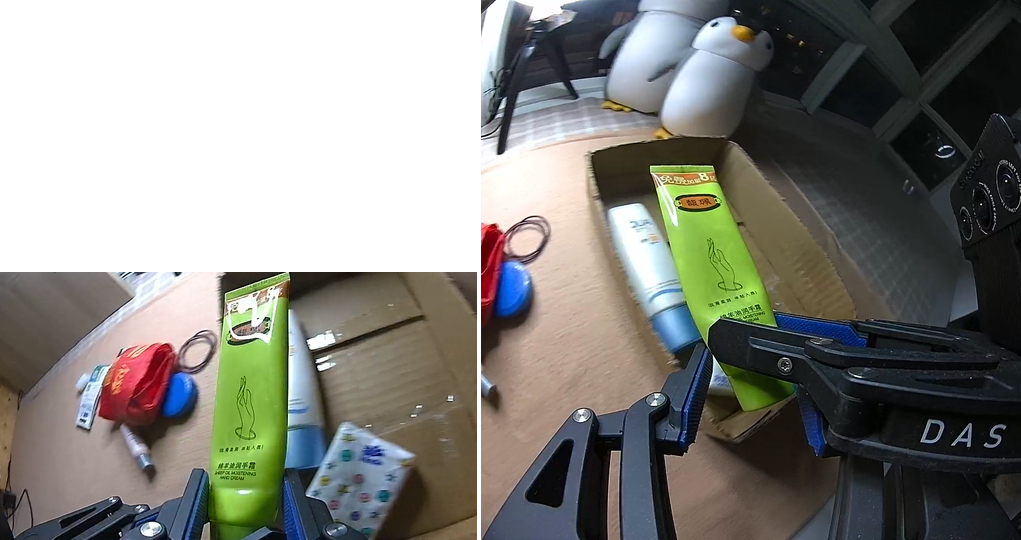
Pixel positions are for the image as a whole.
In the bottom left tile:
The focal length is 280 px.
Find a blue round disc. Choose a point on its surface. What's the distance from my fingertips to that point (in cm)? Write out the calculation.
Where the fingertips would meet: pixel (245, 481), depth ~ 12.9 cm
Blue round disc: pixel (179, 394), depth ~ 28.9 cm
Ahead = object depth - fingertip depth = 28.9 - 12.9 = 16.0 cm
Right of the fingertips ~ -6.9 cm
Down from the fingertips ~ -4.7 cm
Distance = sqrt(ahead**2 + right**2 + down**2) = sqrt(16.0**2 + (-6.9)**2 + (-4.7)**2) = 18.0 cm
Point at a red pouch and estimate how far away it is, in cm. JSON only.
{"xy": [138, 385], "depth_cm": 28.5}
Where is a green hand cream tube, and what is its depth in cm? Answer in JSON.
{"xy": [248, 399], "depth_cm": 12.8}
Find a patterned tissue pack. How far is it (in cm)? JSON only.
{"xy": [359, 480], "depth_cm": 15.4}
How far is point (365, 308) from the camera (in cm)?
22.1
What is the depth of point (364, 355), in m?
0.21
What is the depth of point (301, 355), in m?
0.21
